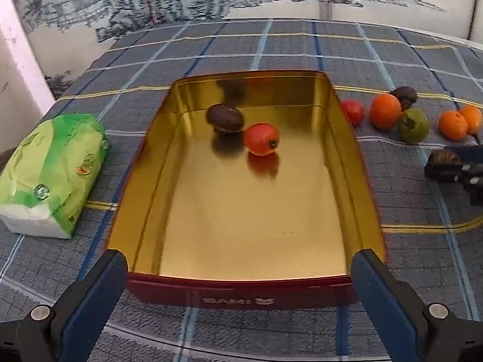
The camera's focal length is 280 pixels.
Is the dark brown fruit seen at (225, 118) located up or down from the green packet, as seen in the picture?
Answer:
up
Is the dark brown fruit seen at (225, 118) narrow enough to fit between gripper fingers opened all the way to 2.6 cm? Write 1 for yes and 0 for no.
Answer:
0
Would the small red-orange fruit seen at (262, 139) be too wide to fit between fingers spread 2 cm apart? Write 1 for yes and 0 for no.
Answer:
1
Please state how far the small red-orange fruit seen at (262, 139) has to travel left/right, up/down and forward/back, in directions relative to the camera, to get to the dark brown fruit seen at (225, 118). Roughly is fine.
Answer:
3 cm left; 2 cm up; 2 cm forward
